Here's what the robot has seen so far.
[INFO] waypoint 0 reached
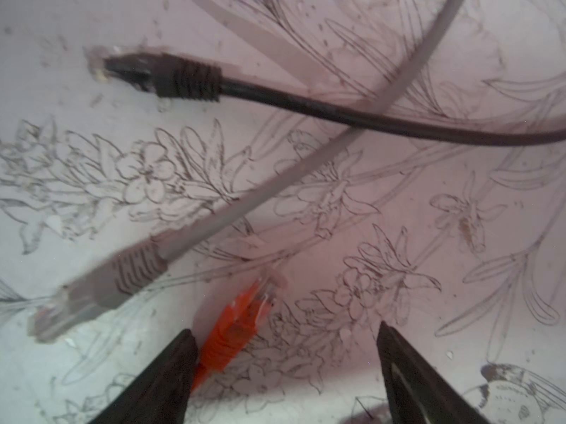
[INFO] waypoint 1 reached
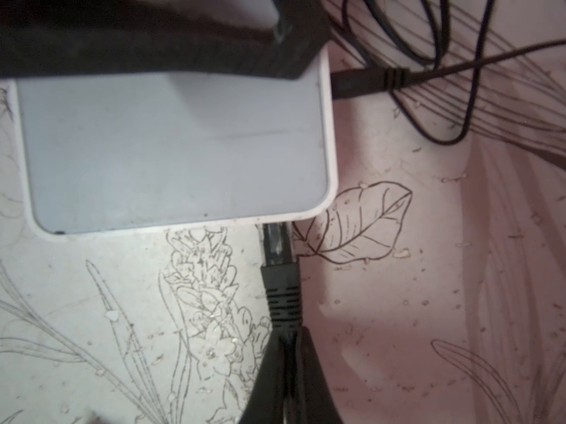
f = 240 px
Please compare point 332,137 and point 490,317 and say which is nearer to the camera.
point 332,137
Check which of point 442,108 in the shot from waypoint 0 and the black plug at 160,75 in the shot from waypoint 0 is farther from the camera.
point 442,108 in the shot from waypoint 0
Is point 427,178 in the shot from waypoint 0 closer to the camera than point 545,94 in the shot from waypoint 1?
nope
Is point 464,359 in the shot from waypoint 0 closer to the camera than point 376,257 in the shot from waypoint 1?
nope
